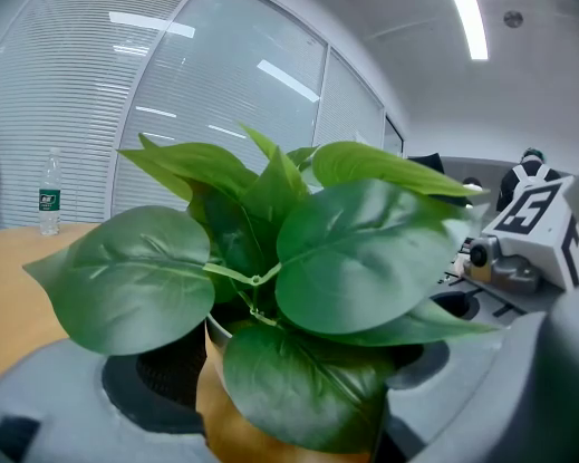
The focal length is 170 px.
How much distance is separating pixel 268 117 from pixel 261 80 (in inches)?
9.56

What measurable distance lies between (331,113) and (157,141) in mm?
1244

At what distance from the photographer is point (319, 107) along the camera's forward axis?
3.589 ft

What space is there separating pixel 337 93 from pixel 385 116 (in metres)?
1.01

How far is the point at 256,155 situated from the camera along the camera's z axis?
2.970ft

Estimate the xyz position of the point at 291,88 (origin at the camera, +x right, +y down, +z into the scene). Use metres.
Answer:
(0.019, -0.958, 0.924)

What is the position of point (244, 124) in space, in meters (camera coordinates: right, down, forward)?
(-0.245, -0.592, 0.817)

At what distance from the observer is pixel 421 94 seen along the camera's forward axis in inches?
78.19

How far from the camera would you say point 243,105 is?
78.3 cm

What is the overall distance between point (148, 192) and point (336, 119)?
1.42 meters

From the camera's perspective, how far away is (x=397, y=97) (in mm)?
1886

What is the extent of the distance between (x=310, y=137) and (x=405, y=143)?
90.38 inches

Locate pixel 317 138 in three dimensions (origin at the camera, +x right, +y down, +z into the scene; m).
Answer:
(0.208, -0.685, 1.142)

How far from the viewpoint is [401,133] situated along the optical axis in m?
2.11

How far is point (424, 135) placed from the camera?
2.12 m

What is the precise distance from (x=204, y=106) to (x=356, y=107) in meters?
1.42

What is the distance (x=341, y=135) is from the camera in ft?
4.26

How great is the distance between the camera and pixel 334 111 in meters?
1.19
